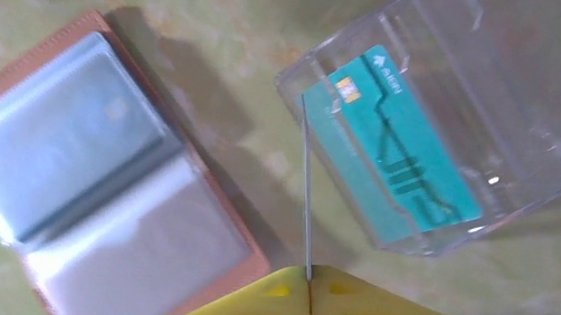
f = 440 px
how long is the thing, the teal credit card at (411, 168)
Roughly 3.4 inches at its longest.

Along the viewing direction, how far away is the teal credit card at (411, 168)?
Close to 7.6 inches.

